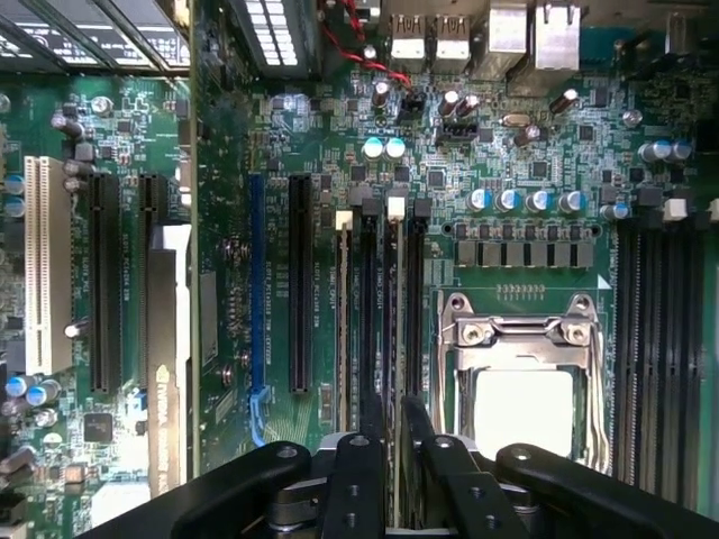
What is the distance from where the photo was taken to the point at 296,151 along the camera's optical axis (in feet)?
0.619

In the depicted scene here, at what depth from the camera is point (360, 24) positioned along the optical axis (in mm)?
167

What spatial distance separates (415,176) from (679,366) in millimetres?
147

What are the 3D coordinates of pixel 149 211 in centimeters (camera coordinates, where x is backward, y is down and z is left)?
(-18.2, -2.6, 8.6)

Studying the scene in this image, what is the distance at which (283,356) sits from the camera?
0.625 feet

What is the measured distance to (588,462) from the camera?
0.193 meters

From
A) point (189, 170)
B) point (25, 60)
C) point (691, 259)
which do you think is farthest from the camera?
point (691, 259)

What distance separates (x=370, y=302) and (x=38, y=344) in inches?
5.22

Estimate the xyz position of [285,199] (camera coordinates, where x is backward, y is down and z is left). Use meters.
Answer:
(-0.189, -0.032, 0.031)

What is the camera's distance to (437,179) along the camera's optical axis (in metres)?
0.191

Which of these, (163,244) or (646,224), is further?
(646,224)

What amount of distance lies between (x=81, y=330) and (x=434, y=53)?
182 millimetres

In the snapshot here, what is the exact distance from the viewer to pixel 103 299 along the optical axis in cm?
17.9

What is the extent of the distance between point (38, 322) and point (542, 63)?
0.217 meters

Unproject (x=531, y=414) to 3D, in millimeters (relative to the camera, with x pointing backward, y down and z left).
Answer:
(-188, 60, -74)

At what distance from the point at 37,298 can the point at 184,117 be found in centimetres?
9.3

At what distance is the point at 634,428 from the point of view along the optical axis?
0.197 meters

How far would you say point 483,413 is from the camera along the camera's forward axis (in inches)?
7.39

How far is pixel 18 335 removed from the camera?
184 millimetres

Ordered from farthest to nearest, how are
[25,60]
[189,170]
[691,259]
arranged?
[691,259]
[25,60]
[189,170]

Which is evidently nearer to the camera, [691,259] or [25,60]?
[25,60]

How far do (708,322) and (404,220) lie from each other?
0.479 feet
